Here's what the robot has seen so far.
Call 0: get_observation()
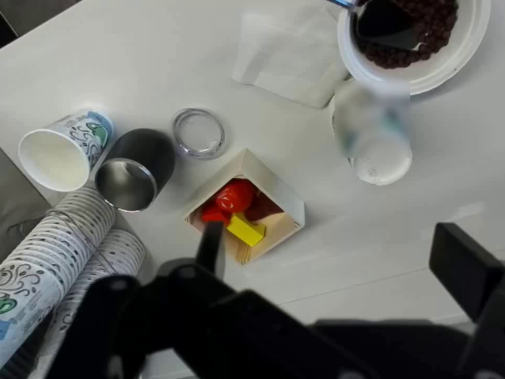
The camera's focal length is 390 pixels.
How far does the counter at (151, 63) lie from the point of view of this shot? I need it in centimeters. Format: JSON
{"value_cm": 51.7}
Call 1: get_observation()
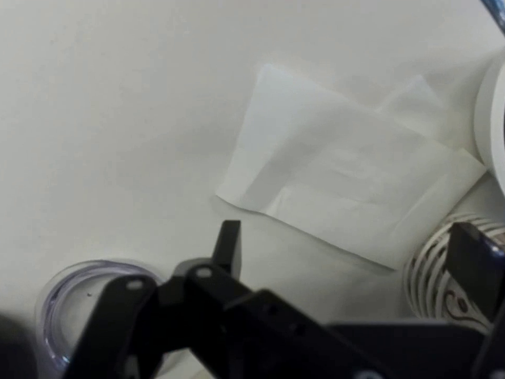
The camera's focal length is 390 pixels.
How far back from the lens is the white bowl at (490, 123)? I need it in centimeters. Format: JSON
{"value_cm": 18.6}
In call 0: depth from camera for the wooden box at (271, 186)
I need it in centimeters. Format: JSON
{"value_cm": 55.6}
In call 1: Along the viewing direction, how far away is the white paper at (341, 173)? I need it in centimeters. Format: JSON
{"value_cm": 24.0}
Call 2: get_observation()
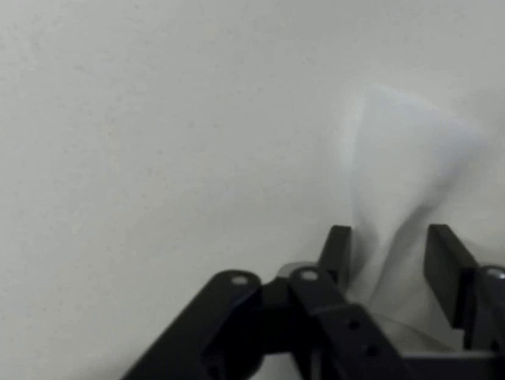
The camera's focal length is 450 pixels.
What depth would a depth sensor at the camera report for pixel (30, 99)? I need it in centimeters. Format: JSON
{"value_cm": 15.7}
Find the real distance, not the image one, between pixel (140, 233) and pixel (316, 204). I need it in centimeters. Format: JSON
{"value_cm": 6.3}
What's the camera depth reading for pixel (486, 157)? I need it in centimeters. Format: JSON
{"value_cm": 14.9}
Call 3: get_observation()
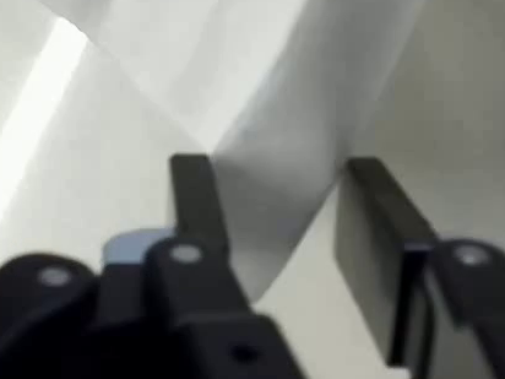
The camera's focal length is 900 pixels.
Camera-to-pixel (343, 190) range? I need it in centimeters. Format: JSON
{"value_cm": 17.2}
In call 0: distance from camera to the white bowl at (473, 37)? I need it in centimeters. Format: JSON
{"value_cm": 41.5}
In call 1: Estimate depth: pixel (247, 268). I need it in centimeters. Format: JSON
{"value_cm": 24.0}
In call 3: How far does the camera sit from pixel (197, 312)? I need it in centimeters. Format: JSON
{"value_cm": 10.9}
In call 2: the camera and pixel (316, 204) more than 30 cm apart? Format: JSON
{"value": false}
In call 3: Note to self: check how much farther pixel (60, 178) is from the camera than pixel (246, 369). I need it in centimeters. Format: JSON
{"value_cm": 16.6}
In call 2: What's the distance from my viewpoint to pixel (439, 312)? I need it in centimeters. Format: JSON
{"value_cm": 15.7}
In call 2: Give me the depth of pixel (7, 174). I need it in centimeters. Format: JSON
{"value_cm": 15.9}
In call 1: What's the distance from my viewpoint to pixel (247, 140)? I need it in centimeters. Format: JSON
{"value_cm": 22.7}
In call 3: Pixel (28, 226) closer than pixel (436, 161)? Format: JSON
{"value": false}
